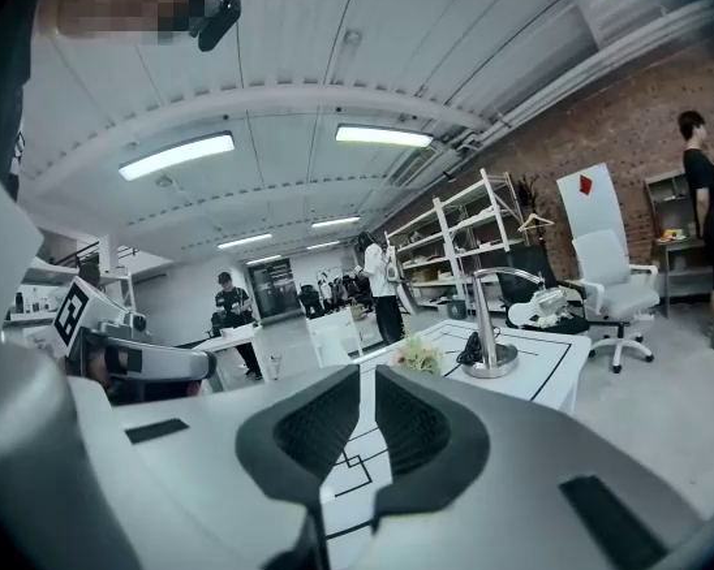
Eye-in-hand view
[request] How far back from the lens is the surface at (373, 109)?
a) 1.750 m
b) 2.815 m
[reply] a)
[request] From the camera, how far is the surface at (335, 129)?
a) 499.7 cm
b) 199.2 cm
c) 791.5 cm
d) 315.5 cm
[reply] b)
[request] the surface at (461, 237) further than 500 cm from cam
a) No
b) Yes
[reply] a)
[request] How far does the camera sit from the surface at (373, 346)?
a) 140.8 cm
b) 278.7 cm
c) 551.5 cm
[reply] b)
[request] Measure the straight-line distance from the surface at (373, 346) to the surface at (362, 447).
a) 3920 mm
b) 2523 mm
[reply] b)
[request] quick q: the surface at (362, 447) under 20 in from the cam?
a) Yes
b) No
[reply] a)
